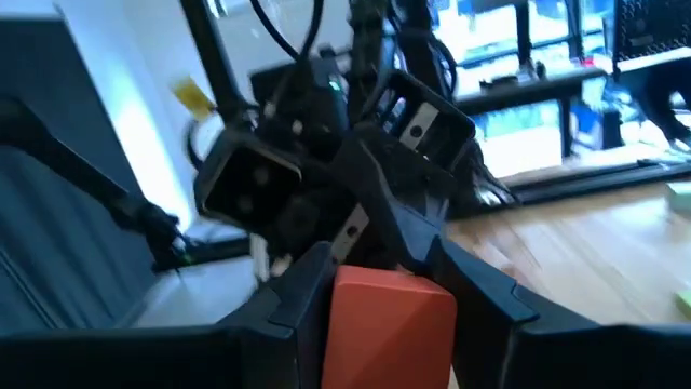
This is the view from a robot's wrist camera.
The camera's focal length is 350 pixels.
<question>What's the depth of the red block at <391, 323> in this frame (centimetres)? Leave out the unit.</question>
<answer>7.8</answer>
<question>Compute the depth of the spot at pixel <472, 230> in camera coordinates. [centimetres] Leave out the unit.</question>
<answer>58.2</answer>
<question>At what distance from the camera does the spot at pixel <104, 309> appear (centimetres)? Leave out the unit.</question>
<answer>202.5</answer>
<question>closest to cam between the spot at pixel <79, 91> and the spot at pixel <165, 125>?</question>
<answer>spot at pixel <79, 91></answer>
